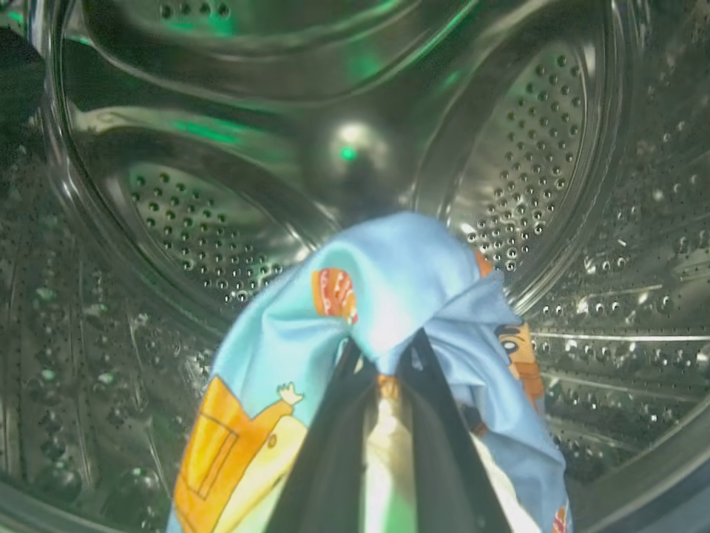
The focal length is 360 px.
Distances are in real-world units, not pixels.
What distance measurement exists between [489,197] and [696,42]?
0.202 meters

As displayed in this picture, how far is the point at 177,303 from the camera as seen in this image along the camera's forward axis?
1.358 ft

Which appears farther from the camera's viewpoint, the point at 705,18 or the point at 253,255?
the point at 253,255

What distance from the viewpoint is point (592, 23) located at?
0.298m

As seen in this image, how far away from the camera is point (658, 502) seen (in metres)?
0.135

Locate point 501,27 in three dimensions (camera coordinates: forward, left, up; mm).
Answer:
(301, -124, 204)

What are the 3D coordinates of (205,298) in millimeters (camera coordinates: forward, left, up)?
(424, 166, -37)

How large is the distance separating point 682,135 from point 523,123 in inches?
5.20

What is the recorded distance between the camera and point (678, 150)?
10.48 inches

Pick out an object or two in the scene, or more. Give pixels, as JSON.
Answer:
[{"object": "clothes", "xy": [375, 295]}]

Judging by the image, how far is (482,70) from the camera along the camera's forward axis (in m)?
0.319

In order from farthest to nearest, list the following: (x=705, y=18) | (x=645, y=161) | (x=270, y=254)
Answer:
(x=270, y=254) > (x=645, y=161) > (x=705, y=18)

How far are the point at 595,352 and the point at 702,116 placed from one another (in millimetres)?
209

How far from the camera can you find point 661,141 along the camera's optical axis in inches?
11.10

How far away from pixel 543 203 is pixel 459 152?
0.115 meters

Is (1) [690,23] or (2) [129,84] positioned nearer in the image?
(1) [690,23]

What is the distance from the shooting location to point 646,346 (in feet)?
0.876

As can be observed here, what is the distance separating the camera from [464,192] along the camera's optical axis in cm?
37.4
